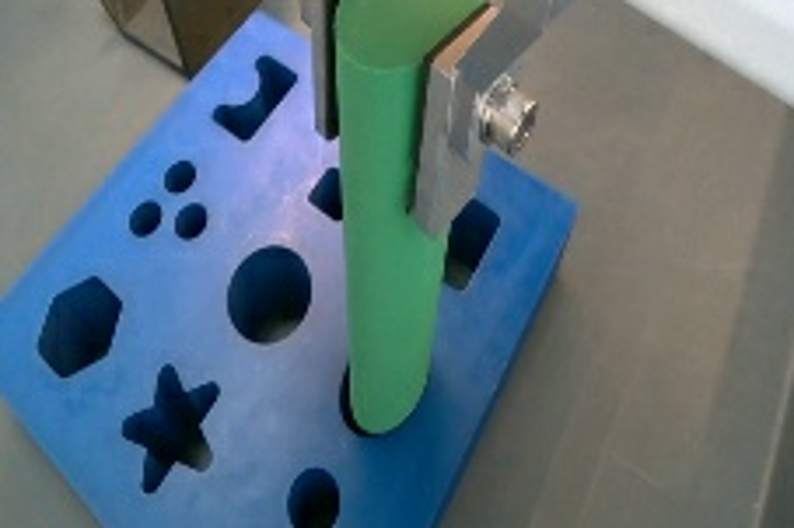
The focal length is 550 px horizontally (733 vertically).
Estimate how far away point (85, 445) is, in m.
0.25
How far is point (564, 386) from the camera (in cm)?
29.7
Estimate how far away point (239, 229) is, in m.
0.29
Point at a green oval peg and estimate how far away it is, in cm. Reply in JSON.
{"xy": [397, 197], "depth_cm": 14.4}
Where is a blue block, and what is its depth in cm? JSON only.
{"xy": [127, 250], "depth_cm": 29.3}
